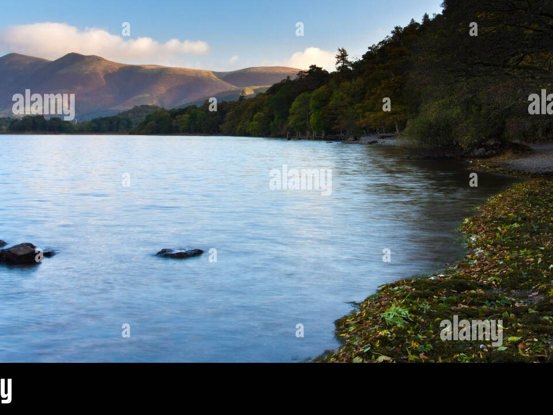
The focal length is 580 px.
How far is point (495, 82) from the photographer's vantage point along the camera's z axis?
30.7 meters

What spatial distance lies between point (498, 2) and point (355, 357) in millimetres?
25331

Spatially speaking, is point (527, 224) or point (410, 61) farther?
point (410, 61)

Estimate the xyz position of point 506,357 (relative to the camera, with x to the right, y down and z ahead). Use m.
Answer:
(2.90, 1.89, 7.17)

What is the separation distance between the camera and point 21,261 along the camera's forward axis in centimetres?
1652

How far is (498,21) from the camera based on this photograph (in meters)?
28.8

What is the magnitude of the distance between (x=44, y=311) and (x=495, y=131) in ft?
131

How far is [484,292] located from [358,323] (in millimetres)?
2479

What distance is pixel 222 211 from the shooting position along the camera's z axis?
27.4 meters

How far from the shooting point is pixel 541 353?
23.5 feet

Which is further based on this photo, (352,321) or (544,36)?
(544,36)

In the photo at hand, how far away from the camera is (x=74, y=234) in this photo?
72.1ft

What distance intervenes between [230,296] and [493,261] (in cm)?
603

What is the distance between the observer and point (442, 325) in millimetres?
8768

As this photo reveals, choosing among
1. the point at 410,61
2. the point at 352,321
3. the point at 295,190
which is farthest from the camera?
the point at 410,61

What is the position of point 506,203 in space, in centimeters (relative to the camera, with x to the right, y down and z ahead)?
(892, -14, 2201)

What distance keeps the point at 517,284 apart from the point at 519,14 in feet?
72.9

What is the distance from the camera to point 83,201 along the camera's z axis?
104ft

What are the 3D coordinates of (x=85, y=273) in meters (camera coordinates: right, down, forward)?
(-5.03, 1.75, 15.48)

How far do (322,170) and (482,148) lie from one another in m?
15.4

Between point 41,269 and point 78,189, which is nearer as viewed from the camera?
point 41,269

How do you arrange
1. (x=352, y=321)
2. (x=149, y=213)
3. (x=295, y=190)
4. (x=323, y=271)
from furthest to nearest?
(x=295, y=190), (x=149, y=213), (x=323, y=271), (x=352, y=321)
